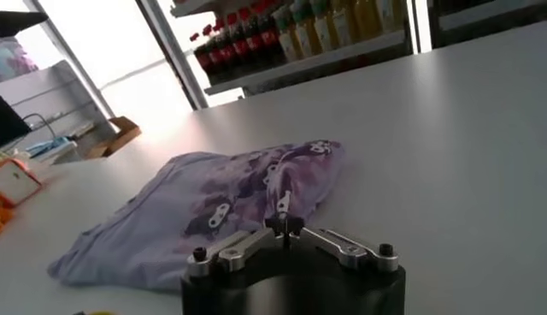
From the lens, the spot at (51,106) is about 100.5 in away.
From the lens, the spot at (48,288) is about 12.2 in away.
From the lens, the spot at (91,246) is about 12.1 in away.
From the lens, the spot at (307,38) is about 40.8 in away.
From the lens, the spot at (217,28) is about 46.6 in away.
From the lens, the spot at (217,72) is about 50.8 in away.
